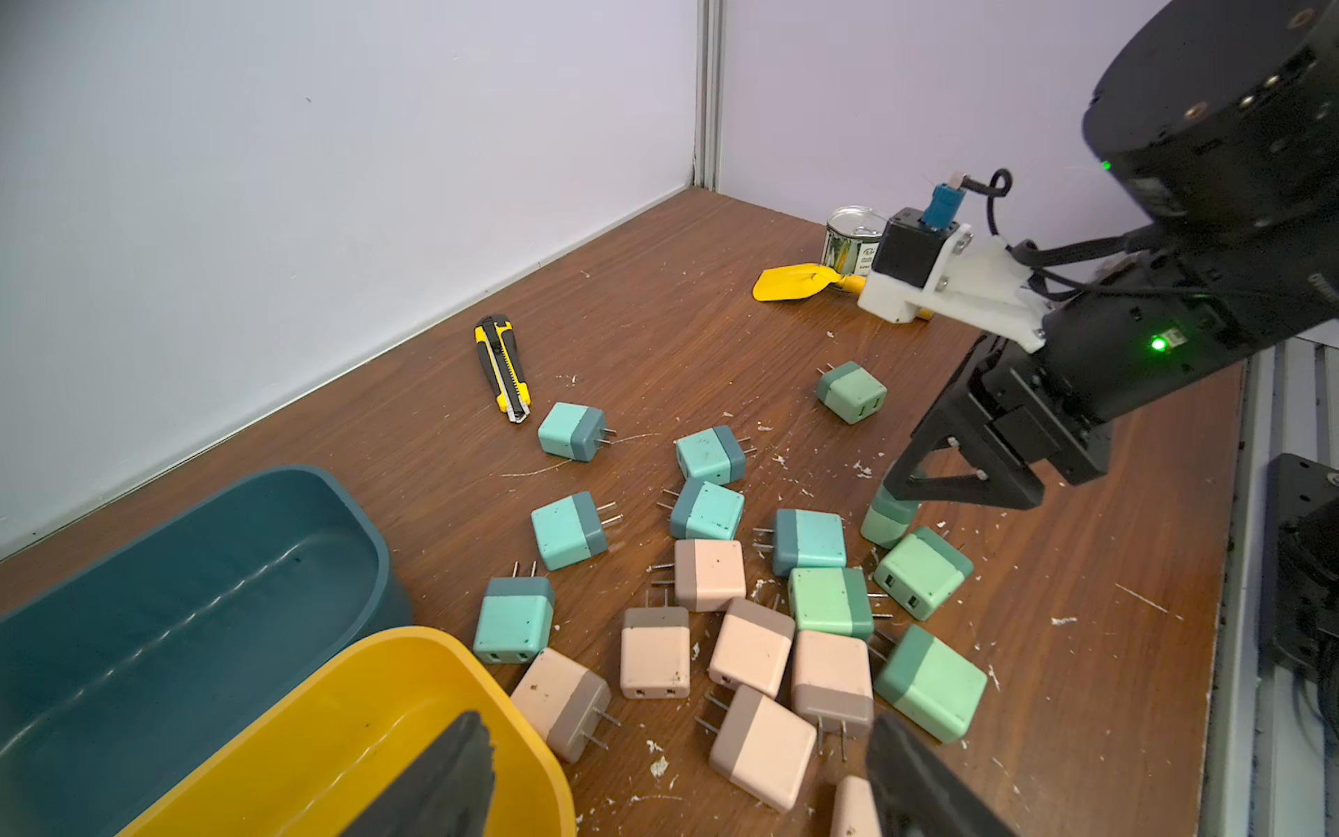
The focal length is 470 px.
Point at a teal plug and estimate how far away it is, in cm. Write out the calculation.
Position in the image: (509, 635)
Edge pixels: (481, 608), (552, 623)
Size in the image = √((552 − 481)² + (623 − 608)²) = 73 px
Physical size ≈ 4.5 cm
Depth = focal length × physical size ÷ size in the image = 470 × 4.5 ÷ 73 = 29.0 cm
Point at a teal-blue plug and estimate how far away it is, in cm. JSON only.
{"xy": [569, 527], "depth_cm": 32.8}
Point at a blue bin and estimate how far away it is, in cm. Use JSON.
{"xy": [174, 640], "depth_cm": 31.3}
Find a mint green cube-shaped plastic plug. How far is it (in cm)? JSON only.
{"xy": [927, 684], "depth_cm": 25.8}
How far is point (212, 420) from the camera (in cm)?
44.8
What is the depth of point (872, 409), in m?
0.422
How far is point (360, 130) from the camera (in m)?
0.438
